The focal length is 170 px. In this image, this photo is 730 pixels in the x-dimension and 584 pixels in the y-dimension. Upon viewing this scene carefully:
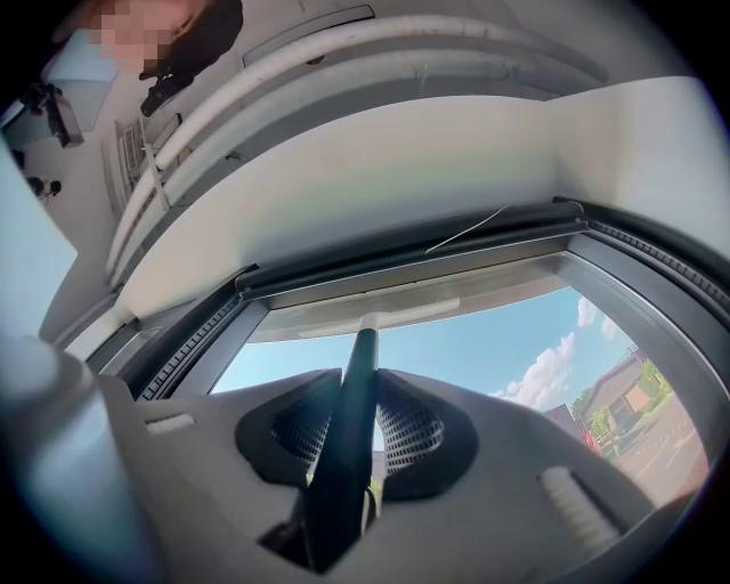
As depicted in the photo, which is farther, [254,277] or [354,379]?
[254,277]

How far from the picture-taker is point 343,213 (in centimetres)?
35.3

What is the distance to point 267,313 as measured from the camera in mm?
369

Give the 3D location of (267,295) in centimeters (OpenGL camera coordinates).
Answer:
(-18.7, -1.3, -31.3)

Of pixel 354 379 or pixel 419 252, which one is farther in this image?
pixel 419 252

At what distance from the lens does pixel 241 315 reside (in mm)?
297

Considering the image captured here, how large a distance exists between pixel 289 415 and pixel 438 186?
1.324 ft

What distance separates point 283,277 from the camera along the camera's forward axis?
316 millimetres

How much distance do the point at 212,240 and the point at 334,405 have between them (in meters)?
0.561

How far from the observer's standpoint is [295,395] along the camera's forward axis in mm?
69

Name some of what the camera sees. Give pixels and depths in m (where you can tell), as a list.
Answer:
- window glass (491,343)
- squeegee (363,343): 0.132 m

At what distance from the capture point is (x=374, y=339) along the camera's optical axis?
0.138m

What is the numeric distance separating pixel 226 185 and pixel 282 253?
0.229m

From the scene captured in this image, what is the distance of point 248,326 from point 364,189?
14.25 inches

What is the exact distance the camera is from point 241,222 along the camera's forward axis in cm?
37.2

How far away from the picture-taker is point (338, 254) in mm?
303

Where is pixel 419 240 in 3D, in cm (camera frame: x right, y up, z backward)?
(9.0, 7.9, -26.8)

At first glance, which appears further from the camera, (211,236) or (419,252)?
(211,236)
